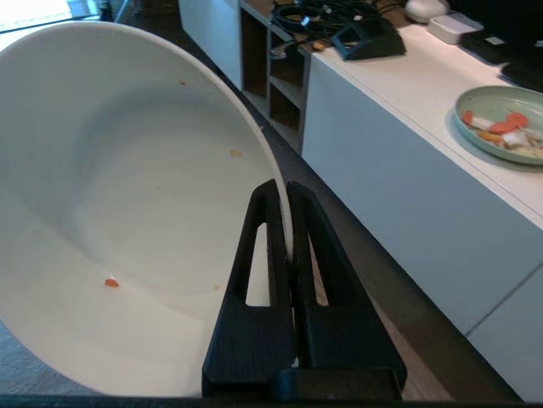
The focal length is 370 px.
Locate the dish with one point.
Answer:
(78, 186)

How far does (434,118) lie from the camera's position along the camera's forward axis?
65.2 cm

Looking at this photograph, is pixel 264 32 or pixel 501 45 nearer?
pixel 501 45

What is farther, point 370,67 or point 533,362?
point 370,67

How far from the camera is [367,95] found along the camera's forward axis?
70.2cm

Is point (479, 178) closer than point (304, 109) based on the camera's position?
Yes

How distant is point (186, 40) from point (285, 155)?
1062 millimetres

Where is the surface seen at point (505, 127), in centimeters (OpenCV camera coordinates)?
(37.4, -12.1, 60.1)

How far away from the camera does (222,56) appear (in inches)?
54.15

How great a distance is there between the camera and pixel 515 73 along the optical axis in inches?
28.42

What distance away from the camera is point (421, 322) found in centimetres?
83.0

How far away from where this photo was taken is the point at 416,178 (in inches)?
26.02

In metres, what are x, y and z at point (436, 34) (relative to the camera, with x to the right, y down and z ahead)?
(0.380, -0.390, 0.863)

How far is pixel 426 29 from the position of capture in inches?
34.91

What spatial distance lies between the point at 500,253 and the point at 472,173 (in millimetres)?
126

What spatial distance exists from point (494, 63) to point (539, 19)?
5.45 inches

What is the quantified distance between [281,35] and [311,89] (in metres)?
0.16

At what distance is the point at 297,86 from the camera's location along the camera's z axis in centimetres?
98.5
